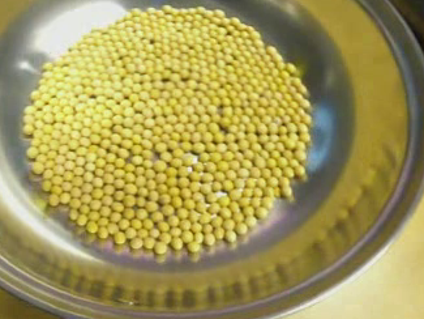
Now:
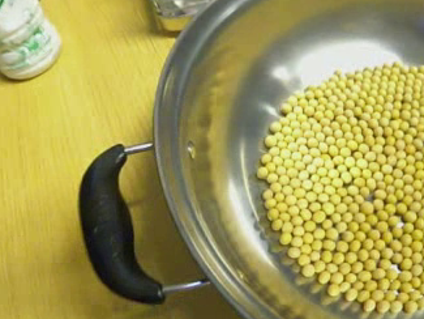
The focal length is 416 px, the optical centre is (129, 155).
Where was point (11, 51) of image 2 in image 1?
out of view
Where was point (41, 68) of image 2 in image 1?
out of view
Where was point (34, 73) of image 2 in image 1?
out of view
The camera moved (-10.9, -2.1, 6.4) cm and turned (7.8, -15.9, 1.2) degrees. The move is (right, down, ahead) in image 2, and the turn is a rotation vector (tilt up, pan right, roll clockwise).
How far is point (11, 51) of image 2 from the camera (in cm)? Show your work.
Match in image 1: out of view, so can't triangulate
Depth ~ 33.3 cm
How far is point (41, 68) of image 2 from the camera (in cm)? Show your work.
Match in image 1: out of view, so can't triangulate
Depth ~ 35.2 cm
